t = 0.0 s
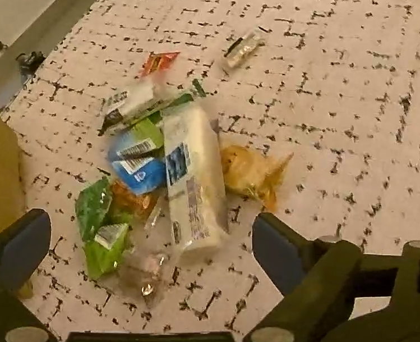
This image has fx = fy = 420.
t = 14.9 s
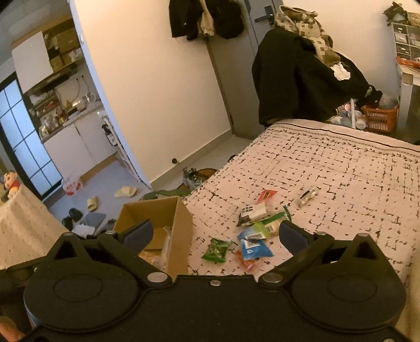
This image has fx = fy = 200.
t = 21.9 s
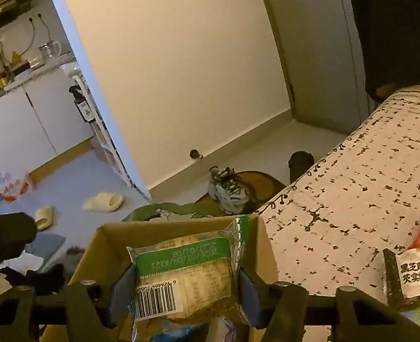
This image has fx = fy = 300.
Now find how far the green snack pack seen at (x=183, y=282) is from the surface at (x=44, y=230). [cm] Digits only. 151.8
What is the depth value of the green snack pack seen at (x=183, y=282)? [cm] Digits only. 11.9
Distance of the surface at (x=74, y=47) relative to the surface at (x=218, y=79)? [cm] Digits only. 63.9
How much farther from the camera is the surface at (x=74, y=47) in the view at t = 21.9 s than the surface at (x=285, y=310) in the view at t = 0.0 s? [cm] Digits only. 101.1
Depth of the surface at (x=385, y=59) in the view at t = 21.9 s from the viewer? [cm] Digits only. 54.7
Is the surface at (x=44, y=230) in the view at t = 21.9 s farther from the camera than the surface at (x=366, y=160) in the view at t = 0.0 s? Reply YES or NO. YES
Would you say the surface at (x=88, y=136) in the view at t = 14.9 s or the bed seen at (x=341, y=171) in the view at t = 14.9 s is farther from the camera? surface at (x=88, y=136) in the view at t = 14.9 s
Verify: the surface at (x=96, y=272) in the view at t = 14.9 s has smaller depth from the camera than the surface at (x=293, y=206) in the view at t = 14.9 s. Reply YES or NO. YES
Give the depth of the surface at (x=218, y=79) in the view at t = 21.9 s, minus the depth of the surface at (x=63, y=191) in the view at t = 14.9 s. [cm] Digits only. -69.1
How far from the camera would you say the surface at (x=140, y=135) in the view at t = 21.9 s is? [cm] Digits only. 119.5
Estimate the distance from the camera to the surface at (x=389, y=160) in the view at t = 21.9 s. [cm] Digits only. 36.2
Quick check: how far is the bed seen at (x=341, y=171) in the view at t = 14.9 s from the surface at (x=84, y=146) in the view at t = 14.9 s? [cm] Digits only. 246.2
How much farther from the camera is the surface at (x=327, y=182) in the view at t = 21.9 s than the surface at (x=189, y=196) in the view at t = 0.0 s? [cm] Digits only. 5.9
